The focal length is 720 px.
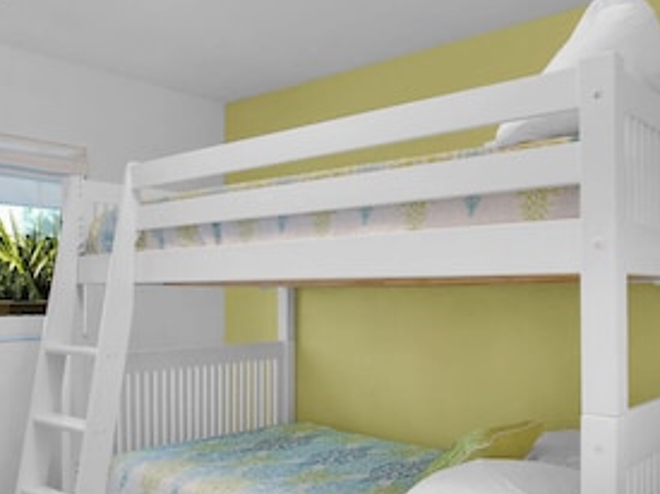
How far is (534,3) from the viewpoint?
2832 mm

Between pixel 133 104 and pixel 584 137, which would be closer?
pixel 584 137

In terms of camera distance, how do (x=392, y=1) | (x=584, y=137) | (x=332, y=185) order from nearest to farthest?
(x=584, y=137) < (x=332, y=185) < (x=392, y=1)

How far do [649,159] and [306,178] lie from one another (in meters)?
0.76

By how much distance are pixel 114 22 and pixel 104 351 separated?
130cm

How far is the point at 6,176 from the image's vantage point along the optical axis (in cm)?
285

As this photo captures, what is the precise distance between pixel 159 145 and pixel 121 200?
121 cm

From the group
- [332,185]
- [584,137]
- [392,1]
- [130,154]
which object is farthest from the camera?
[130,154]

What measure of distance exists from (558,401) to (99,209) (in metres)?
1.84

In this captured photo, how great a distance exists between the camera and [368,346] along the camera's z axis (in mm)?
3326

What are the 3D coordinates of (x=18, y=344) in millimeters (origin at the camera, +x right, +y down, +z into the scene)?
(-1316, 404, 2848)

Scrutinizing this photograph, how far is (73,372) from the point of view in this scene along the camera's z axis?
2.89 metres

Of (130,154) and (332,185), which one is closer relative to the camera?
(332,185)

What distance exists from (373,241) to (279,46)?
1.56 m

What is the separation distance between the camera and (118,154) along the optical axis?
3.30 meters

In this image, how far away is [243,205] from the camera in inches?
80.4

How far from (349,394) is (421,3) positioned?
1.65m

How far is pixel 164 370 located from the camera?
114 inches

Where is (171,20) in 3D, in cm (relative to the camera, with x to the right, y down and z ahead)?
(-61, -85, 276)

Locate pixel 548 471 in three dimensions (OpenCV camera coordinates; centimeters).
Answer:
(54, 58, 193)

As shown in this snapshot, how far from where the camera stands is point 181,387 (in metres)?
2.97

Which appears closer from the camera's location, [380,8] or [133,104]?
[380,8]

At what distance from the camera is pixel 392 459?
2.73 meters
